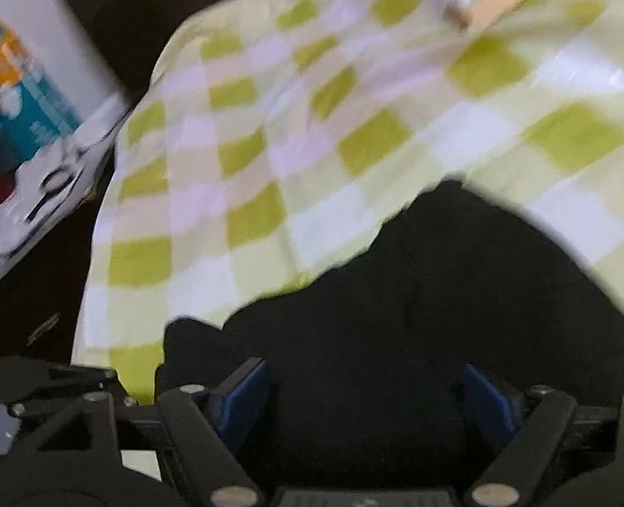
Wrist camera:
Between the surface at (431, 12) and the surface at (63, 110), which is at greater depth?
The surface at (63, 110)
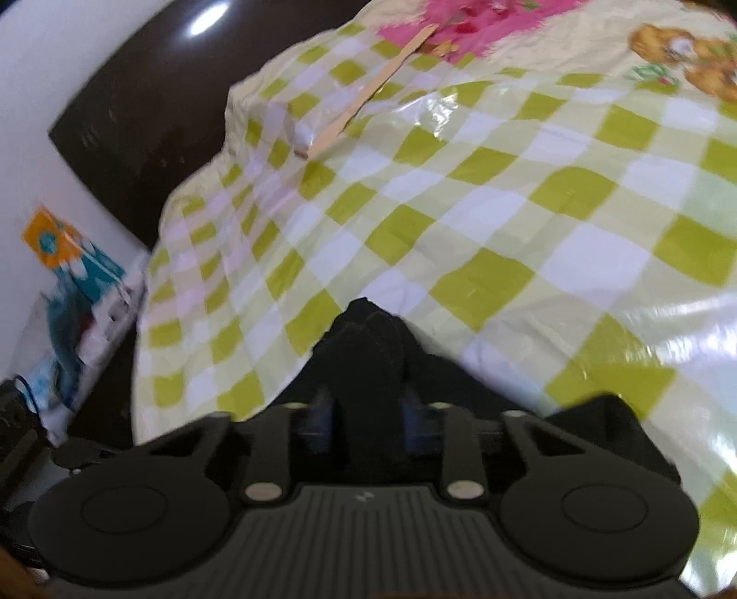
Between the surface at (143, 536) and the surface at (409, 77), which is at greater depth?
The surface at (409, 77)
